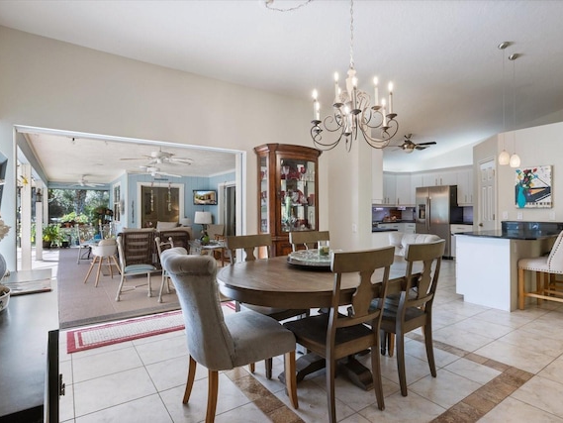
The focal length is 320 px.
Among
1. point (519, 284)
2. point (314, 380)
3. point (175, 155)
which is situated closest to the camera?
point (314, 380)

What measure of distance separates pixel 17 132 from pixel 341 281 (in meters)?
3.21

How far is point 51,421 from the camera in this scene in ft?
3.17

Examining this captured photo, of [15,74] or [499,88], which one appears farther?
[499,88]

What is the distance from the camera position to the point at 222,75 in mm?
3935

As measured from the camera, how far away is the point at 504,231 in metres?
4.50

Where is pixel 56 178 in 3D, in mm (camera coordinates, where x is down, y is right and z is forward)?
(-1105, -7581, 11194)

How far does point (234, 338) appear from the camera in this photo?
71.1 inches

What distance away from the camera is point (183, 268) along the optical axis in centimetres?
158

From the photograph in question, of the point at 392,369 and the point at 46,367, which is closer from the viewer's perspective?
the point at 46,367

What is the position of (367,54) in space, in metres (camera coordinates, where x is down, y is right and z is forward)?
(-1.73, 0.96, 3.52)

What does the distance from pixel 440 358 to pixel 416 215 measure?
617 centimetres

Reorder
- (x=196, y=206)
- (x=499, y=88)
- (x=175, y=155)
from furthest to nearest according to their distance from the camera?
1. (x=196, y=206)
2. (x=175, y=155)
3. (x=499, y=88)

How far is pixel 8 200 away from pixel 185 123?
181 centimetres

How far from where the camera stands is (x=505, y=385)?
81.8 inches

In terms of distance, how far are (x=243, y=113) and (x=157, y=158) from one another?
2627mm

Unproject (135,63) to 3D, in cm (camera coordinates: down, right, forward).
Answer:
(-157, -156, 350)

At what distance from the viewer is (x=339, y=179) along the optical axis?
513 centimetres

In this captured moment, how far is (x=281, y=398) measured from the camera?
6.69 ft

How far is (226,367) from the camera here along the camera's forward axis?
170cm

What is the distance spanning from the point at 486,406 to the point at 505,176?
172 inches

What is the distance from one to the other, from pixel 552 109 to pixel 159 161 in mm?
7576

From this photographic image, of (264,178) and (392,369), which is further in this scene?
(264,178)
